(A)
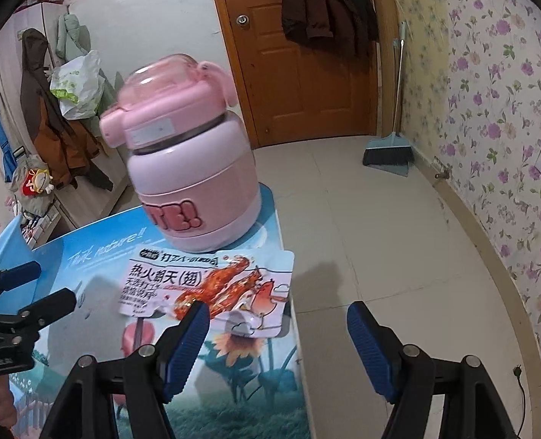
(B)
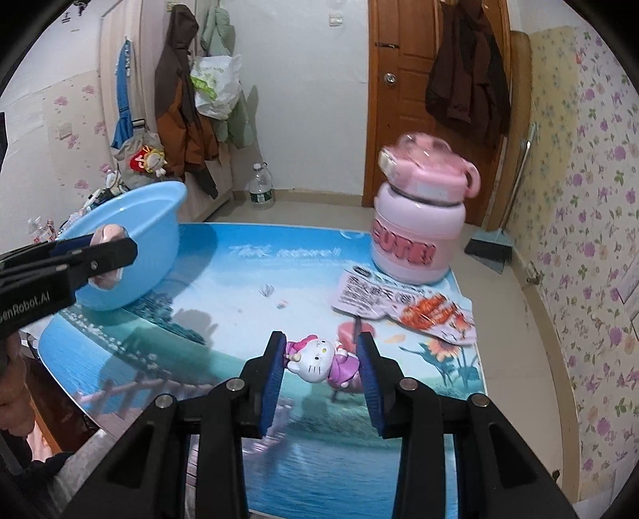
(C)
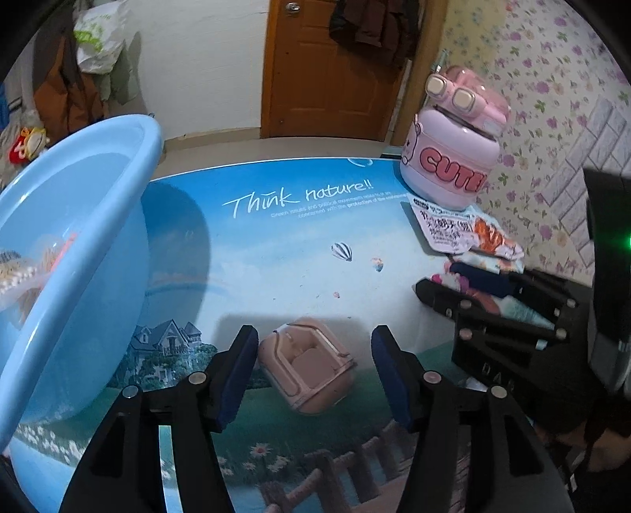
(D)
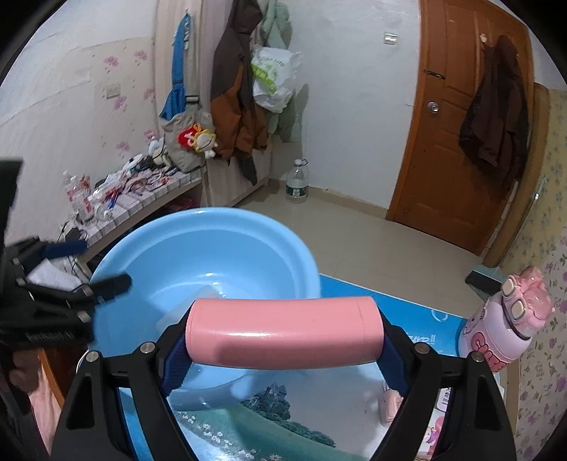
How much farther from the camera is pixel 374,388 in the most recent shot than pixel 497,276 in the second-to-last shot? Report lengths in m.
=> 0.05
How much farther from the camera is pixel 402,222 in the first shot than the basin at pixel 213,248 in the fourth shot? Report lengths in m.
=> 0.58
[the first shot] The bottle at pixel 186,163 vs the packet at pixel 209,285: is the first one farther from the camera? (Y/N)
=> N
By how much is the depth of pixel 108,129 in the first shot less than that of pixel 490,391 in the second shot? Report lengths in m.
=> 0.51
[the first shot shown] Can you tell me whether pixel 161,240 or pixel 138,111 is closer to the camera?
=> pixel 138,111
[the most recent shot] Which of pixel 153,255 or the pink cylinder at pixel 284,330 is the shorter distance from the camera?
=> pink cylinder at pixel 284,330
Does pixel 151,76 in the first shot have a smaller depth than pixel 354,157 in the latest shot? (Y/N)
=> Y
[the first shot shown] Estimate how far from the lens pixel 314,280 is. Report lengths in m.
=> 0.77
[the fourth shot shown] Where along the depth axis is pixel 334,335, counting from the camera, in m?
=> 0.08
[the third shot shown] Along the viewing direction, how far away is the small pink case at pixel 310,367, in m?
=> 0.10
